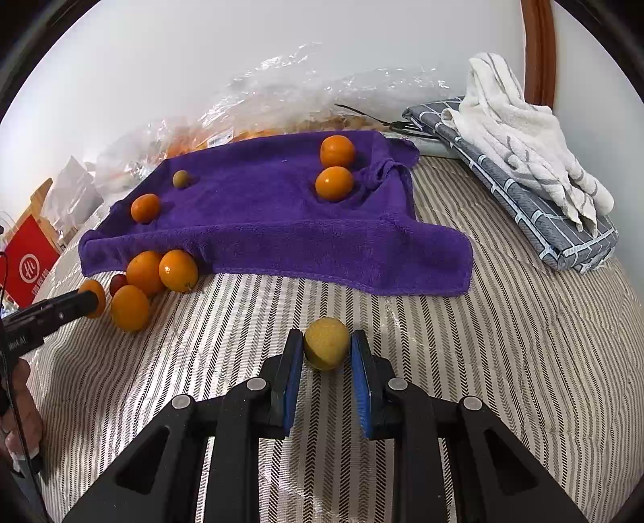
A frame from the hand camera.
Prompt: What's the distance to the spot at (x=415, y=201) from the camera position, in centimeters?
Response: 22.1

Prompt: Find which of the spot at (x=299, y=192) and the spot at (x=292, y=336) lies farther from the camera.
Response: spot at (x=299, y=192)

Prompt: In this picture, how far from the camera is the spot at (x=223, y=204), in centimeters?
Response: 24.2

Prompt: Any idea how far the spot at (x=270, y=351) is from the spot at (x=415, y=201), in centimeters?
Response: 18.5

Prompt: what is distance between the spot at (x=223, y=204) and the spot at (x=299, y=192)
Use centimeters.
Response: 8.3

